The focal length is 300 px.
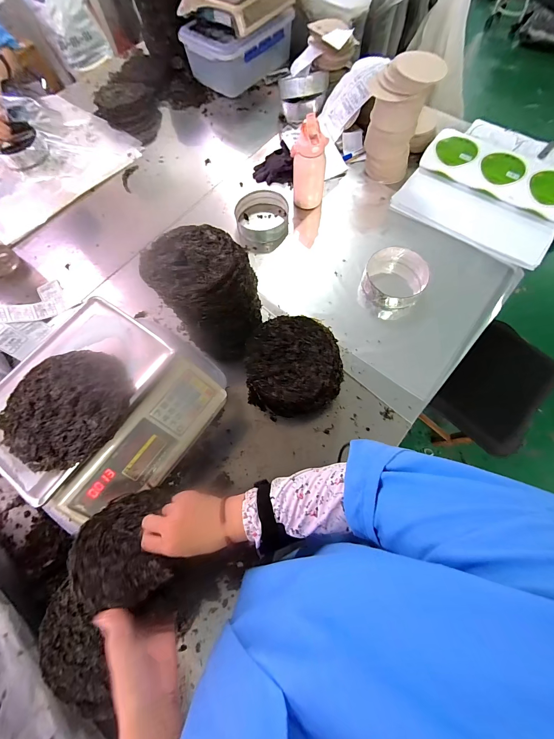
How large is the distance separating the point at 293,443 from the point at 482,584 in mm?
618

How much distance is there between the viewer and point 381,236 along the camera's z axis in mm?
1287

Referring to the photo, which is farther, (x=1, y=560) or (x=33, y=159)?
(x=33, y=159)

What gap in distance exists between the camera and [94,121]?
131.2 centimetres

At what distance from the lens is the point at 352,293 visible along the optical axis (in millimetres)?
950

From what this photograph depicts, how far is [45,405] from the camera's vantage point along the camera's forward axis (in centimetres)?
49.8

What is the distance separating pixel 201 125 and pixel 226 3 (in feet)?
1.281

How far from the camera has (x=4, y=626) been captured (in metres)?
0.532

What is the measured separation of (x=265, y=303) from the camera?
905 millimetres

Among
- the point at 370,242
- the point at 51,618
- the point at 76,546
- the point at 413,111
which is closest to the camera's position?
the point at 76,546

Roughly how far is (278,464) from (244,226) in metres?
0.812

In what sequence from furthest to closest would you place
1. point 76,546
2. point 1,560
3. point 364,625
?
point 1,560 > point 76,546 > point 364,625

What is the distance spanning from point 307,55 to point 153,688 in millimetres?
1840

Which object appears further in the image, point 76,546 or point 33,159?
point 33,159

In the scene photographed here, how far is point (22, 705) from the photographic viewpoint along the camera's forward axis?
1.550 ft

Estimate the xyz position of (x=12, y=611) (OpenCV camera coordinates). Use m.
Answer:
(-0.495, 0.452, 0.554)

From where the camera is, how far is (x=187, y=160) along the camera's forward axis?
1.206 metres

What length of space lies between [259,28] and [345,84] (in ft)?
1.556

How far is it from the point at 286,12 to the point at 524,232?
134.1cm

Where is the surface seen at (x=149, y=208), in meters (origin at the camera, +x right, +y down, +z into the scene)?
(-0.496, -0.622, 1.149)

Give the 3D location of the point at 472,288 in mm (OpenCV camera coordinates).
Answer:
(715, -296, 1083)

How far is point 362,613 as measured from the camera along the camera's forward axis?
0.204 m
